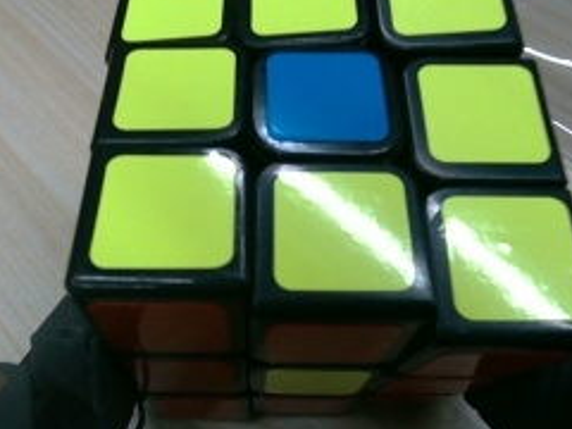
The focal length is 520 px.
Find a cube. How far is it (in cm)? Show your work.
Location: (442, 3)
Edges: (375, 9), (513, 9)
Size in pixels = 513 - 375 = 138 px
Real size ≈ 1.8 cm
Depth = focal length × real size / size in pixels = 520 × 1.8 / 138 = 6.8 cm
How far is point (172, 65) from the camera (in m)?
0.069
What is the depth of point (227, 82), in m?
0.067
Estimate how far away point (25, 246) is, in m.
0.123
